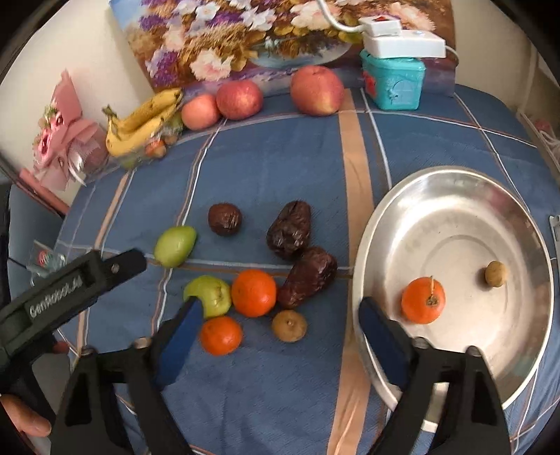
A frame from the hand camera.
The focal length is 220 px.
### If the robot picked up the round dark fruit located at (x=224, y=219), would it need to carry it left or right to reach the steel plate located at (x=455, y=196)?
right

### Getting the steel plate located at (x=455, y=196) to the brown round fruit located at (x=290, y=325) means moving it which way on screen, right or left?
left

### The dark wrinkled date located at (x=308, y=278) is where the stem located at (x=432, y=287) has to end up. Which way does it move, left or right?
left

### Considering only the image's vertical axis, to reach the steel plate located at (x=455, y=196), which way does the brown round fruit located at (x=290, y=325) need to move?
up

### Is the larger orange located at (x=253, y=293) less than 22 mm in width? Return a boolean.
false

